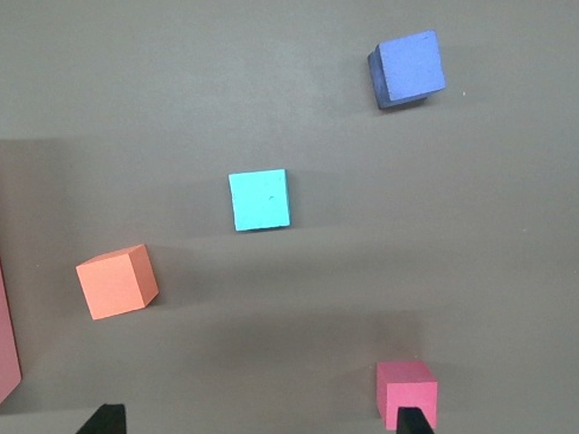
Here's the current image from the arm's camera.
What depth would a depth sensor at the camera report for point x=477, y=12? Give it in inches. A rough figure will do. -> ~21 in
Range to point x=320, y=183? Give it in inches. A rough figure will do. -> ~21 in
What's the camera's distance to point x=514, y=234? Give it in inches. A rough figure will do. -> ~22 in
